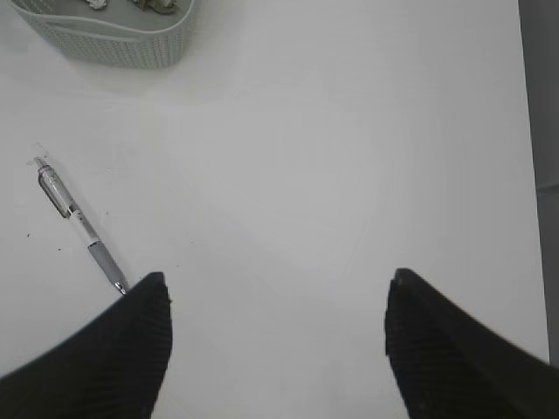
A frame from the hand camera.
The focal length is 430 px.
How far past the fingertips, in the pointing direction, is the grey pen, in millimeters? Reply in plain English.
Answer: 259 mm in the pointing direction.
How much do the fingers need to go left or right to get in line with the grey pen, in millimeters? Reply in plain English.
Answer: 196 mm left or so.
